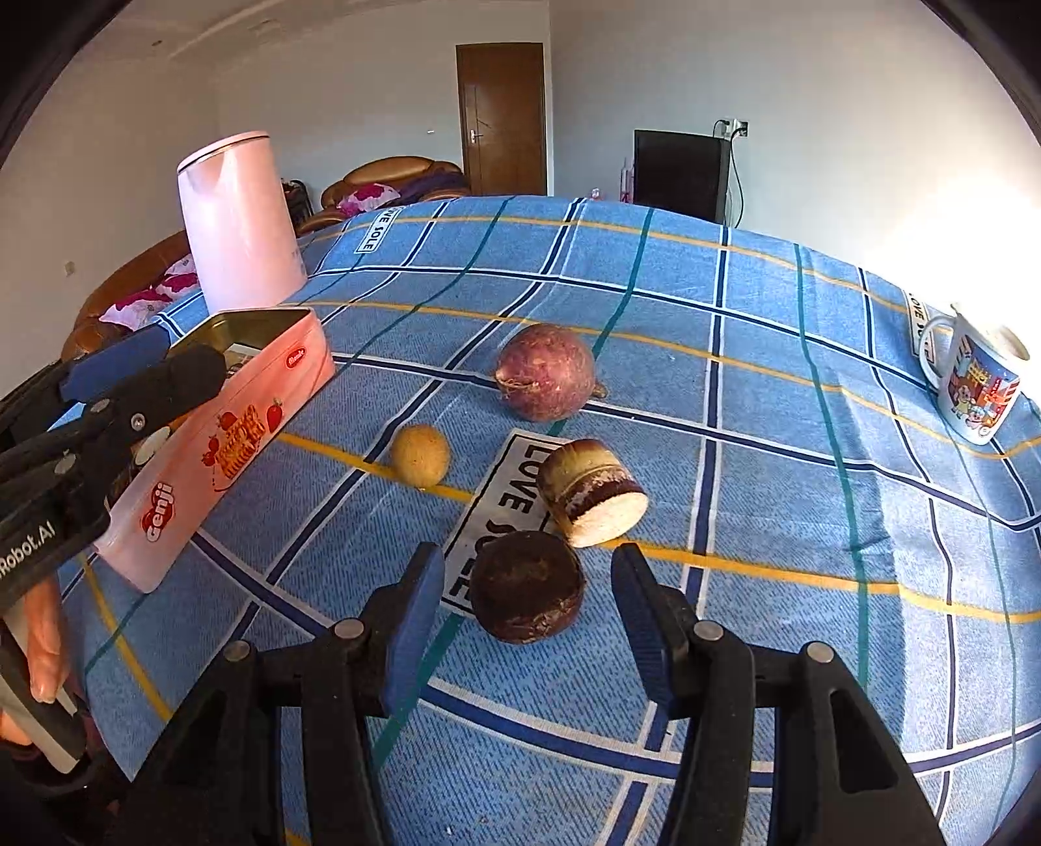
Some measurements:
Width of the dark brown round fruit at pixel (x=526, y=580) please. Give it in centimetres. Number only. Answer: 3.2
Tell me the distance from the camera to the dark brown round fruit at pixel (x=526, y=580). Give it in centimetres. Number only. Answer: 10.3
